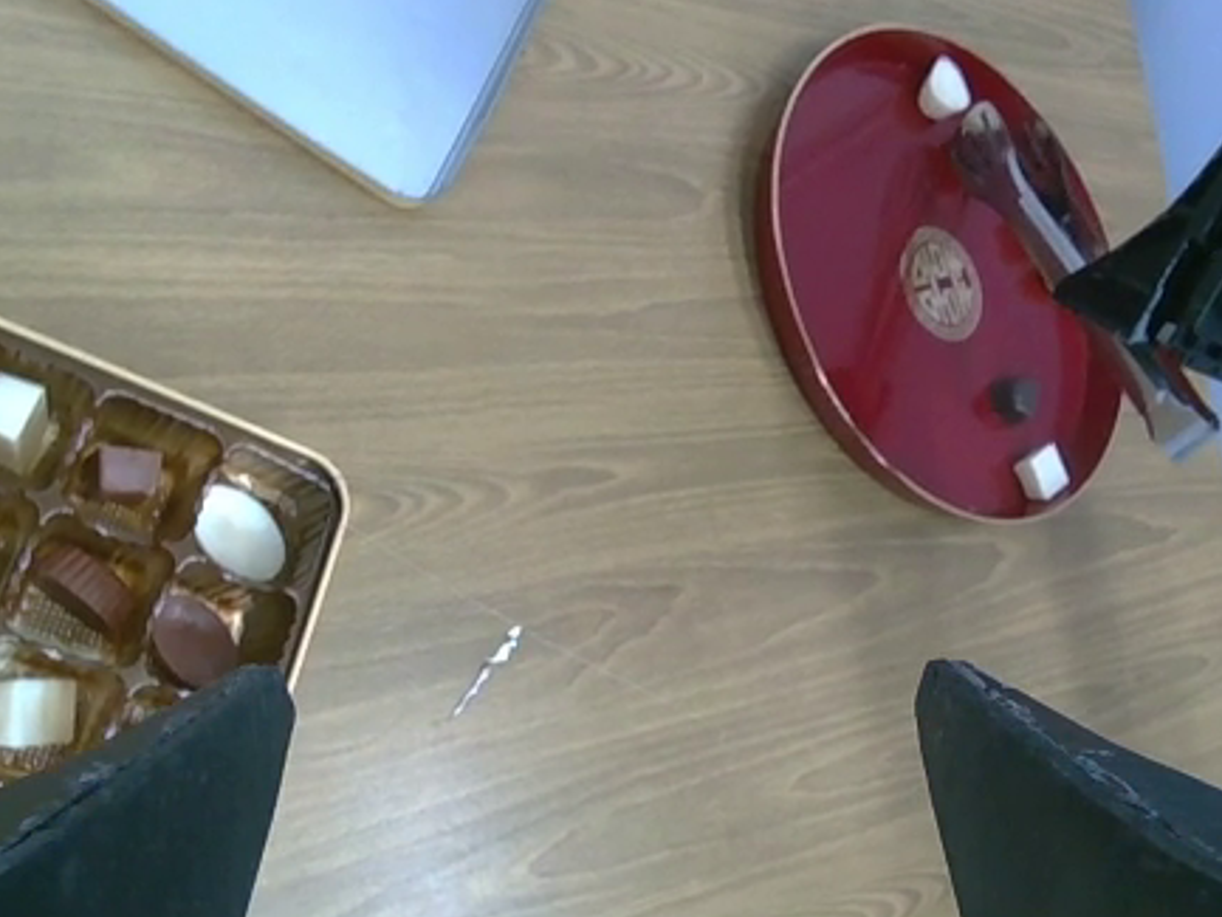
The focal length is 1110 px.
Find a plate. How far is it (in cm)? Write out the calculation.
Location: (884, 179)
Edge pixels: (848, 37), (997, 520)
Span in pixels = √((997 - 848)² + (520 - 37)²) = 505 px
Physical span ≈ 29.3 cm
Distance = focal length × physical span / span in pixels = 1110 × 29.3 / 505 = 64.4 cm
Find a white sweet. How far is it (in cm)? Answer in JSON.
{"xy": [944, 86], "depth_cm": 67.0}
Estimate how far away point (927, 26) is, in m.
0.71
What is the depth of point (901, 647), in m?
0.61
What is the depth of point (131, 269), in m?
0.42
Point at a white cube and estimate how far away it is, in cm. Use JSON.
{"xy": [1042, 469], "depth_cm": 66.5}
